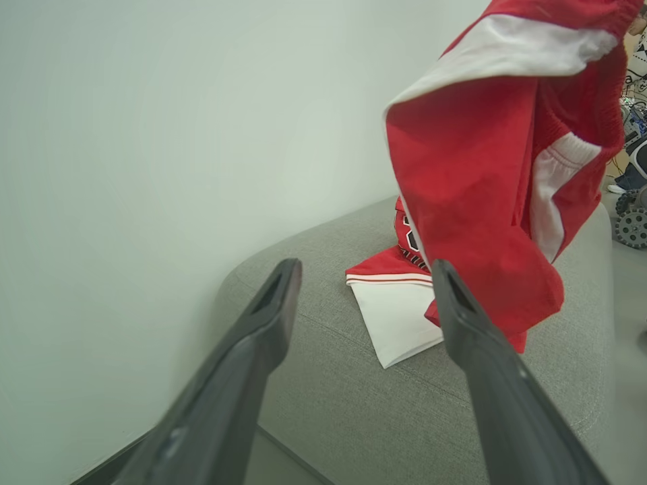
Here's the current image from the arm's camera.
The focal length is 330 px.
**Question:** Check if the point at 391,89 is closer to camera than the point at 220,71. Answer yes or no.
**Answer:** no

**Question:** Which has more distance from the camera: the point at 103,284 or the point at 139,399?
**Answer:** the point at 139,399

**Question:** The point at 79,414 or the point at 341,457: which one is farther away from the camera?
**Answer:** the point at 79,414

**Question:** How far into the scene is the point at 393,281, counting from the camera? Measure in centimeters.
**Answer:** 42.7cm

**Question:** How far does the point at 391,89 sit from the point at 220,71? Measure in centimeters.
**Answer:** 47.7cm

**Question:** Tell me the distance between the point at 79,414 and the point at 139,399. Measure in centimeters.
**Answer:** 8.5cm

